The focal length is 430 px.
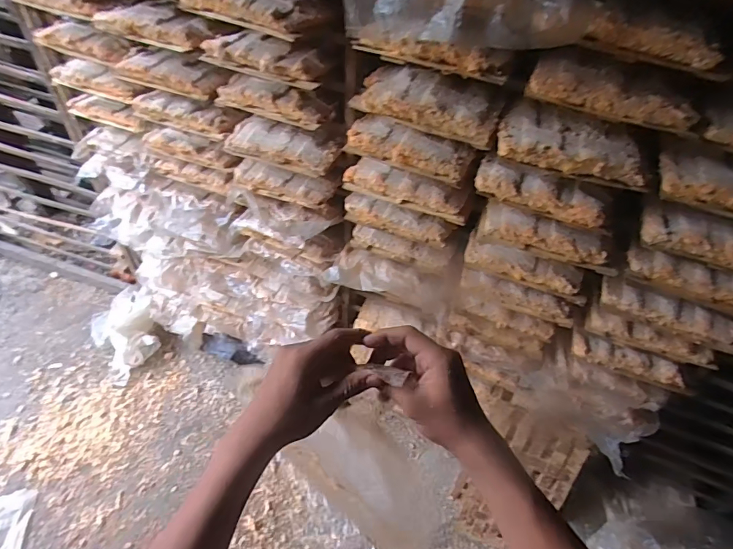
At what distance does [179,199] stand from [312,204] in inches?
15.88

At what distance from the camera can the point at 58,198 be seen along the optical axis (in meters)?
2.053

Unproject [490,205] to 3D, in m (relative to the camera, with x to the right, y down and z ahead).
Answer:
(0.230, -0.128, 0.807)

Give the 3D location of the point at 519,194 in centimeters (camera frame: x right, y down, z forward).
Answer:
(25.1, -13.1, 71.3)

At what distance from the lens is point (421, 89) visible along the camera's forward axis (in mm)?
726

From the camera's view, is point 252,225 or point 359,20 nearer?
point 359,20

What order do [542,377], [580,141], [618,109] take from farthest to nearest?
[542,377]
[580,141]
[618,109]

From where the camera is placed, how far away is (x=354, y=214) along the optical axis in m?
0.907

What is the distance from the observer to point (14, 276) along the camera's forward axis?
1864 millimetres

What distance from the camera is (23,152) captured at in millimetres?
1843

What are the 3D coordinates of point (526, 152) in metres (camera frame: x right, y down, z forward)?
(0.241, -0.184, 0.651)

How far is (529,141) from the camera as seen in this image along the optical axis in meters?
0.660

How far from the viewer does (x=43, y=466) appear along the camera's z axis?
133.0 cm

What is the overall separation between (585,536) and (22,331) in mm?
2070

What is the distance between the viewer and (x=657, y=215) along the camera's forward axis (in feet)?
2.368

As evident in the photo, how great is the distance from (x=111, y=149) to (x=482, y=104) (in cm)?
92.2

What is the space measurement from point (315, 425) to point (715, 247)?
670mm

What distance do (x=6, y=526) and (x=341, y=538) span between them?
93.9 centimetres

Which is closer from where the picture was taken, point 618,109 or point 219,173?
point 618,109

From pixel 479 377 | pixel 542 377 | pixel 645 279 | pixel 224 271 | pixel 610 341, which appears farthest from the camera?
pixel 224 271

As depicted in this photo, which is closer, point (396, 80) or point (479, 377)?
point (396, 80)

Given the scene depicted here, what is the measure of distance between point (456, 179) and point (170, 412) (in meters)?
1.271

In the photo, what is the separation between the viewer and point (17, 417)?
1.430 meters
